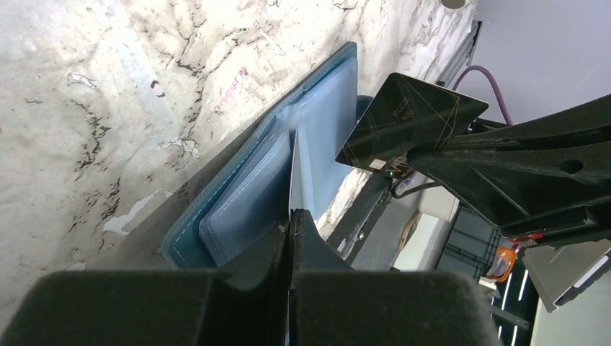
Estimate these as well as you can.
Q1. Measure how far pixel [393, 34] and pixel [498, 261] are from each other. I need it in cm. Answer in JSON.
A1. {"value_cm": 266.2}

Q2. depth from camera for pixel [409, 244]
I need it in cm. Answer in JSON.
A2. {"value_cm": 255.2}

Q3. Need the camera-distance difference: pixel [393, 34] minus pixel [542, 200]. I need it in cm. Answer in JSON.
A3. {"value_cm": 6.1}

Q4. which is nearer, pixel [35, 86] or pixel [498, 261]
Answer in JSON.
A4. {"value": "pixel [35, 86]"}

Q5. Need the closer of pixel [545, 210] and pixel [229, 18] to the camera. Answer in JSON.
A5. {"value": "pixel [229, 18]"}

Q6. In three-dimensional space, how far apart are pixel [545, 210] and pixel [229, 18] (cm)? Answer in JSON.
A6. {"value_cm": 20.0}

